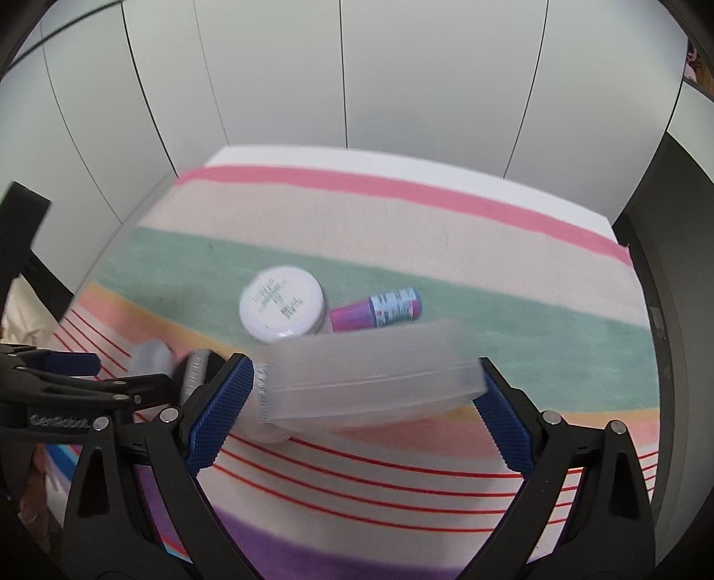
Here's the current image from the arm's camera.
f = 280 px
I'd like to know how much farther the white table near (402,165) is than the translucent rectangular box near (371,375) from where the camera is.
6.1 in

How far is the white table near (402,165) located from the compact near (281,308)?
7.5 in

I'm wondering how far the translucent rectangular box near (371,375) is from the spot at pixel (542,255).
7.4 in

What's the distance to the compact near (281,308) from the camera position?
6.6 in

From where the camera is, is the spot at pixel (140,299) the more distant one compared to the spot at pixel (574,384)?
yes

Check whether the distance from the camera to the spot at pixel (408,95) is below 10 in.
no

